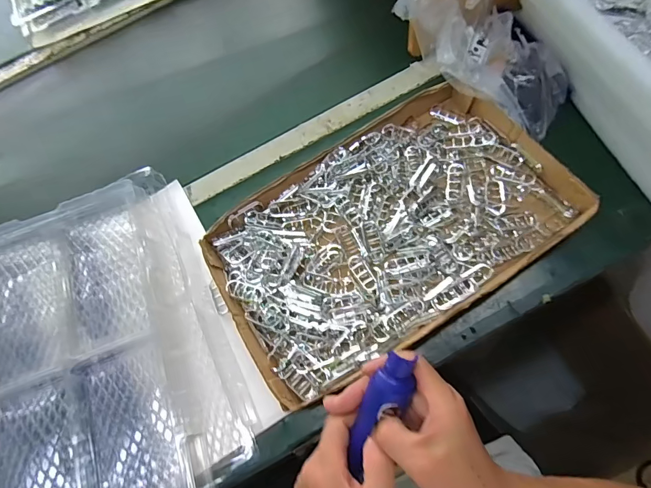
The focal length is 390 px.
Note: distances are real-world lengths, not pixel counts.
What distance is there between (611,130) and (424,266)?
0.956 ft

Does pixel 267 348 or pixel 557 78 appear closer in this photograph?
pixel 267 348

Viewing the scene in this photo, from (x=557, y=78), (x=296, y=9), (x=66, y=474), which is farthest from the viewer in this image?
(x=296, y=9)

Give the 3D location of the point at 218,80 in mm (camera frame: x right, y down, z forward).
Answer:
(-243, -373, 885)

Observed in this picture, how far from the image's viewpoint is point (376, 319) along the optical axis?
452mm

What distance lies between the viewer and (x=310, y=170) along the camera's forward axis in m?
0.533

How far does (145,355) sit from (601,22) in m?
0.626

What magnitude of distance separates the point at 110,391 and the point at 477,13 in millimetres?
677

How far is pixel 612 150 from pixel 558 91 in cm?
10.3

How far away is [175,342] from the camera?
46.5 centimetres

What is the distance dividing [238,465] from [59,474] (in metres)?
0.188

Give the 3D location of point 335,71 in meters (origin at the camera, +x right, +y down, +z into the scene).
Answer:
(0.023, -0.416, 0.937)

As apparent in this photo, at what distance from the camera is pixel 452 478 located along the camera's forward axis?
29.8cm

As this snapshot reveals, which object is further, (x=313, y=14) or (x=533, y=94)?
(x=313, y=14)

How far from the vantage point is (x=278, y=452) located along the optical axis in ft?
1.432

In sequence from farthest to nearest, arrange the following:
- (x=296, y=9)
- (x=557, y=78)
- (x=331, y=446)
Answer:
(x=296, y=9)
(x=557, y=78)
(x=331, y=446)

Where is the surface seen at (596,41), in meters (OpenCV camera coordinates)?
(0.293, -0.219, 0.420)

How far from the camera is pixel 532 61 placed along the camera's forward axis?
0.539 meters

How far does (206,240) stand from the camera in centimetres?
50.5

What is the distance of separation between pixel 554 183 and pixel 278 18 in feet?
2.213

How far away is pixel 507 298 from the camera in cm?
46.0

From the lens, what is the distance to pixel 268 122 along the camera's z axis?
0.971 meters

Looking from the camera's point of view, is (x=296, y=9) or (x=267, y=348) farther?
(x=296, y=9)
